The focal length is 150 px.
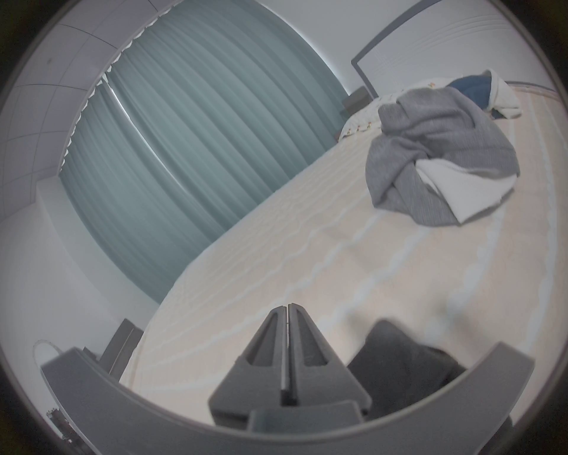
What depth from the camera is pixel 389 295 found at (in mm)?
118

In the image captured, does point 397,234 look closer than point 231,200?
Yes

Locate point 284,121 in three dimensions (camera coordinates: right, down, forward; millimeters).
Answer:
(9, -872, 1101)

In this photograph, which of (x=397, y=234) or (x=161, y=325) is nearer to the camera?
(x=397, y=234)

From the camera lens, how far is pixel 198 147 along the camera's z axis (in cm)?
109.5

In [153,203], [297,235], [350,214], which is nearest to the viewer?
[350,214]

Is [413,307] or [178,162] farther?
[178,162]

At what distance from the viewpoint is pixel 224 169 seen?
1194 millimetres

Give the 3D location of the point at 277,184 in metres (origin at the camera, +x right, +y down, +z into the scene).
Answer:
(-0.049, -0.376, 1.290)

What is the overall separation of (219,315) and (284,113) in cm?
138.1

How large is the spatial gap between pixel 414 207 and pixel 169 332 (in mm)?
673

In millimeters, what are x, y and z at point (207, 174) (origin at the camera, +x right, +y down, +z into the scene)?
(-648, -457, 1188)

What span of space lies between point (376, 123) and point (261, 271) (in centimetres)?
80.4

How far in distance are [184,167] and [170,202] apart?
362 millimetres

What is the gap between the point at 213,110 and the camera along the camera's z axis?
993 millimetres

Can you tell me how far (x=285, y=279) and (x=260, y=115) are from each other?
1300 mm

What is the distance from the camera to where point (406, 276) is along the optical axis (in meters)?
0.118

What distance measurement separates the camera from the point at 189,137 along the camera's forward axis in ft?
3.438

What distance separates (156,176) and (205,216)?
61.9cm

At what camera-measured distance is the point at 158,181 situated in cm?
114.0

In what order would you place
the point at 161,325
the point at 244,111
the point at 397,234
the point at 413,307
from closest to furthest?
the point at 413,307 < the point at 397,234 < the point at 161,325 < the point at 244,111

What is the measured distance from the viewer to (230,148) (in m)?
1.135

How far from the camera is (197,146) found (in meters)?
1.089
